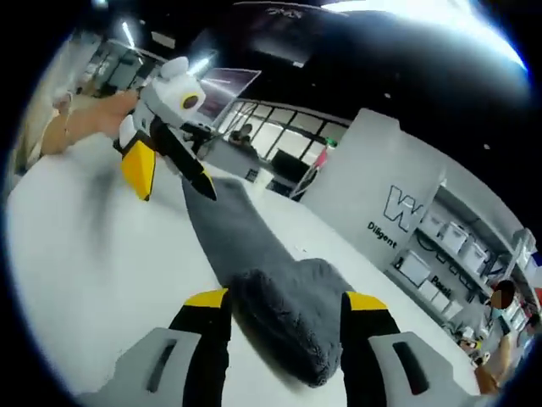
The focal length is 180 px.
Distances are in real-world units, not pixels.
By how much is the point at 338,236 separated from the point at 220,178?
2.317 feet

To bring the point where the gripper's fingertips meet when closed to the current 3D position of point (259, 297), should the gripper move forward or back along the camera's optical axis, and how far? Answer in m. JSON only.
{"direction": "forward", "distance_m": 0.027}

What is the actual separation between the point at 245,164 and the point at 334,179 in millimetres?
1396

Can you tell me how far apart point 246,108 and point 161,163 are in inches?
239.70

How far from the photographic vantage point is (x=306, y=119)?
3965 mm

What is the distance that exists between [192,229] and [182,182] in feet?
0.551

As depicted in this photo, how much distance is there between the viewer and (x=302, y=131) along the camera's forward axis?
3960 mm

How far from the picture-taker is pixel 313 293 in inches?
7.57

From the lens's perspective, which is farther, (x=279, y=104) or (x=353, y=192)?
(x=279, y=104)

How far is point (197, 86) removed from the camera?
16.9 cm

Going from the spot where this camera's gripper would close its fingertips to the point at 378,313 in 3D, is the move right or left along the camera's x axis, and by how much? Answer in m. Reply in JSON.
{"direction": "right", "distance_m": 0.038}

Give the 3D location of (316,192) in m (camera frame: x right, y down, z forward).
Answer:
(0.569, -0.298, 2.840)

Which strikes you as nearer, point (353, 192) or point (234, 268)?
point (234, 268)

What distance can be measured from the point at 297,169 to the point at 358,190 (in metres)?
1.384

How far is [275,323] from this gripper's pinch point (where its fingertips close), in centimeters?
4.9

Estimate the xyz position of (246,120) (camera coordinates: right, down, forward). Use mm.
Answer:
(-1108, -2946, 5233)

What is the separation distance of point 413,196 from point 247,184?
7.936 ft

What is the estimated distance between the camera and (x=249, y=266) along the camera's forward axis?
0.757 feet

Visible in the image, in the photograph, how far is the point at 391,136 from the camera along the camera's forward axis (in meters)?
2.279

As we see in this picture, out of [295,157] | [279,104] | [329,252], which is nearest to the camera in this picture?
[329,252]

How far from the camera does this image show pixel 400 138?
2.202m

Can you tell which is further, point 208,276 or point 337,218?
point 337,218

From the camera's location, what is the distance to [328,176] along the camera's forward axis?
2.773m

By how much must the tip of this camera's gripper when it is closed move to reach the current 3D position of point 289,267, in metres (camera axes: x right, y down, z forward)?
(-0.001, 0.016, 0.092)

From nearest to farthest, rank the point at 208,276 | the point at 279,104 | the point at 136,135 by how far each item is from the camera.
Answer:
1. the point at 136,135
2. the point at 208,276
3. the point at 279,104

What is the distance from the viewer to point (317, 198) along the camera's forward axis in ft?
9.258

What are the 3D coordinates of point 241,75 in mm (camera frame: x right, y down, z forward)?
(-133, -463, 469)
